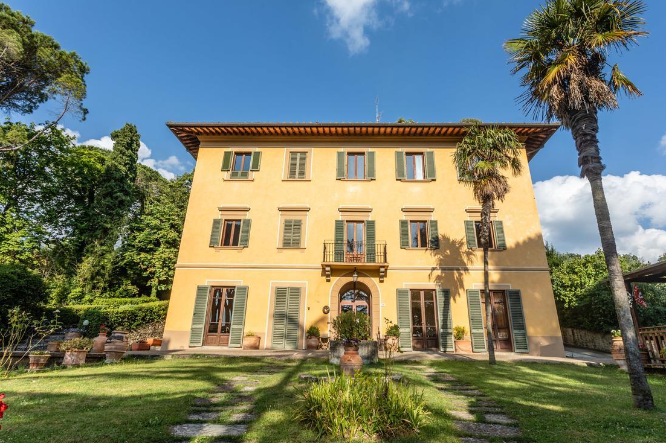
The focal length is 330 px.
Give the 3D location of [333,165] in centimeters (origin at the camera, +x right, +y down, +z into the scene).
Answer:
(8, -286, 1664)

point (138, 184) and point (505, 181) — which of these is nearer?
point (505, 181)

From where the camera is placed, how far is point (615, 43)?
6898 millimetres

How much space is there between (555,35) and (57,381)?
13.3 metres

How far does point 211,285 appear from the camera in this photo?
15102 millimetres

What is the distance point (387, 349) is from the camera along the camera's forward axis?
17.5 ft

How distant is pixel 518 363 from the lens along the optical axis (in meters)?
11.2

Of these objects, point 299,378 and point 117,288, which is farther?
point 117,288

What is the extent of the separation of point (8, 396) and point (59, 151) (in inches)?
819

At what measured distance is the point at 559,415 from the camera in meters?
4.88

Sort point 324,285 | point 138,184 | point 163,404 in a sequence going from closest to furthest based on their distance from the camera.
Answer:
point 163,404
point 324,285
point 138,184

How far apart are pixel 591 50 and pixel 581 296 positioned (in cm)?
1568

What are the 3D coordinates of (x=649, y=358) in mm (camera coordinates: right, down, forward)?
(9475, 4094, 9448)

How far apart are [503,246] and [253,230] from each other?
11.5m

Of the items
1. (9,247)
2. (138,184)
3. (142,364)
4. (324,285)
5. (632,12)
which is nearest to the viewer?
(632,12)

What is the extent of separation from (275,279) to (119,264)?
11351 millimetres

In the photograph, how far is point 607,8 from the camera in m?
6.77

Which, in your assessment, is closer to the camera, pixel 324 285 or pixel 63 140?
pixel 324 285

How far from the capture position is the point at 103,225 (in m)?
20.4

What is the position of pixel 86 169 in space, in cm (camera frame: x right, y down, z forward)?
(-1576, -337, 2202)

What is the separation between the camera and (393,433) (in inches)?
161

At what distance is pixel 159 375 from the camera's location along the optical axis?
8.06 m

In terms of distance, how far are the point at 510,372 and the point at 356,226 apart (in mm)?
8595
